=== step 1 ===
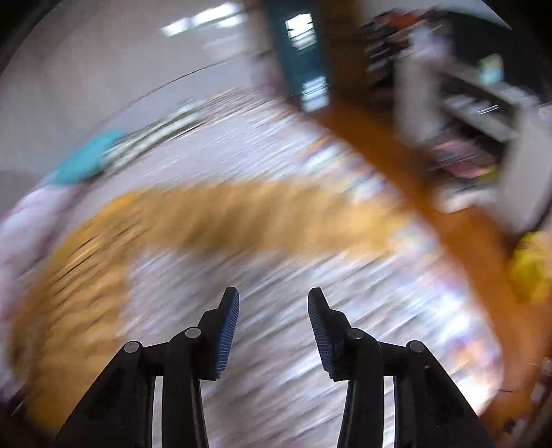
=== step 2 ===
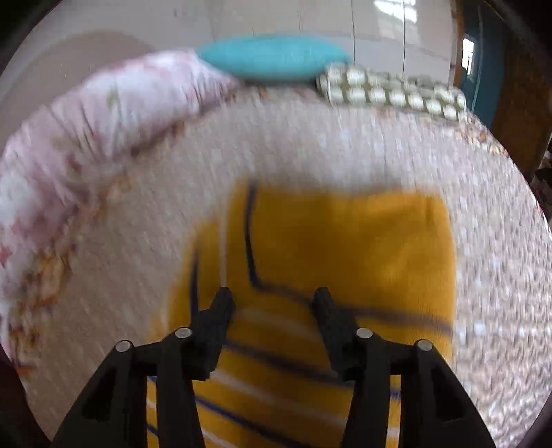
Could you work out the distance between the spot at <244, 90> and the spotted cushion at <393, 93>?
502 mm
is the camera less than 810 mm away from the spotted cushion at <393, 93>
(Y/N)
Y
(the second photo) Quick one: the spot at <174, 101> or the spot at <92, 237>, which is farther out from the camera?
the spot at <174, 101>
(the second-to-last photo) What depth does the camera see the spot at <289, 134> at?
428 mm
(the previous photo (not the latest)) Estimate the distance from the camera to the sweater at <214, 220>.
287 mm
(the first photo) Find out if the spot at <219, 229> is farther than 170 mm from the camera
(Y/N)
Y
